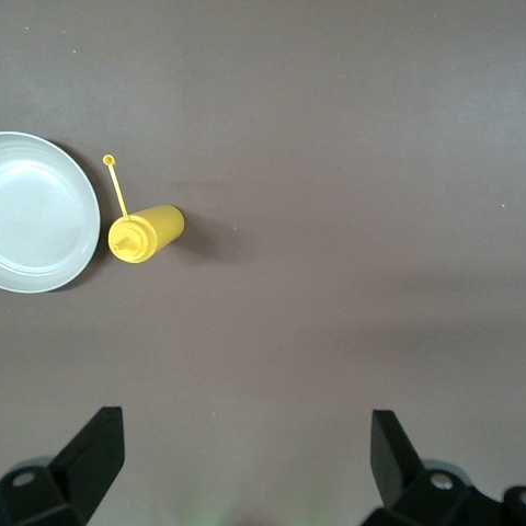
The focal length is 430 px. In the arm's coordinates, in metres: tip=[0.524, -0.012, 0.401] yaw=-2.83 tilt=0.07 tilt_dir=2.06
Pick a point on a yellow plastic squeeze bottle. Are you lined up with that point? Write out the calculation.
Yellow plastic squeeze bottle: at (138, 235)
Where the gripper would land: (263, 254)
Error right in the image: about -0.118 m
Error up in the image: about 0.044 m
Image right, in the arm's axes = (cos(yaw), sin(yaw)) = (cos(-2.83), sin(-2.83)) = (-0.952, -0.307)
Image up, in the arm's axes = (-sin(yaw), cos(yaw)) = (0.307, -0.952)
Move = error right * image right + error up * image up = -0.118 * (-0.952, -0.307) + 0.044 * (0.307, -0.952) = (0.126, -0.006) m
Goal = tip + move = (0.524, -0.012) + (0.126, -0.006) = (0.650, -0.018) m
Distance to move = sqrt(0.126^2 + (-0.006)^2) = 0.126 m
Lined up (within 0.02 m)? 0.126 >= 0.02, so no
